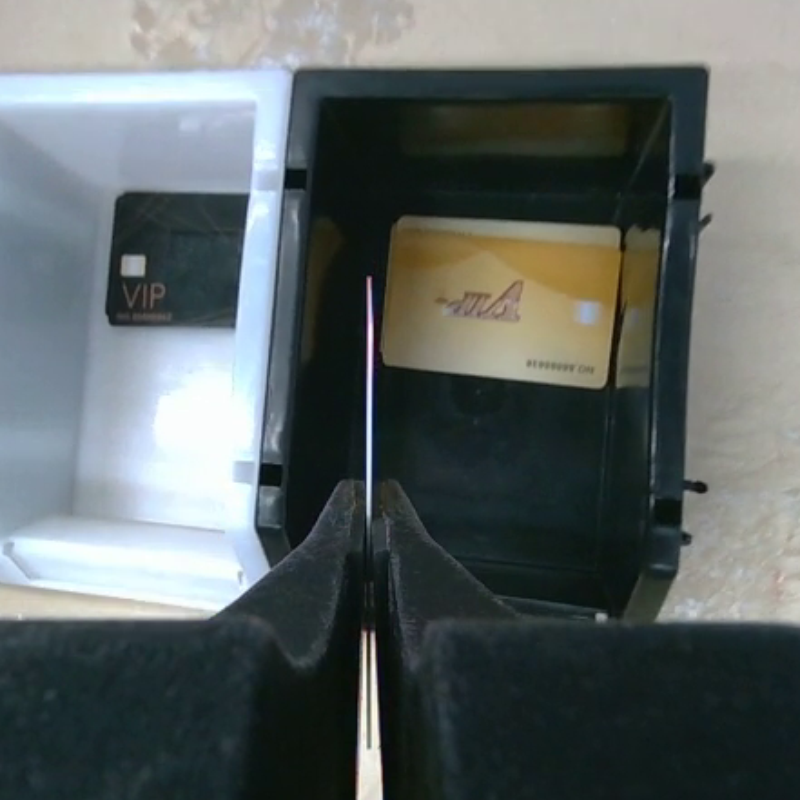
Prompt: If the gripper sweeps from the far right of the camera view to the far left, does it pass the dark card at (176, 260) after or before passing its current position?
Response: after

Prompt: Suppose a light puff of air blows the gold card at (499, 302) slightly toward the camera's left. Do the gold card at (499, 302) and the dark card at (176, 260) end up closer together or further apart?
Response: closer together

